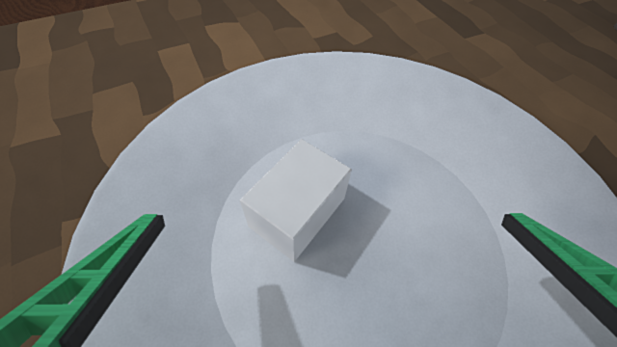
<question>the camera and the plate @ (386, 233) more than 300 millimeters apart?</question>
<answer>nope</answer>
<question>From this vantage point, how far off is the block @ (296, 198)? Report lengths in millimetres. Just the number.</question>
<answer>110</answer>
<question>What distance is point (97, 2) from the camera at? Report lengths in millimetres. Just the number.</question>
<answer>447</answer>
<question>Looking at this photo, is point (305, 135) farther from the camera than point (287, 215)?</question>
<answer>yep</answer>
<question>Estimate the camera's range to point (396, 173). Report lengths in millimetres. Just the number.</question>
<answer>147</answer>
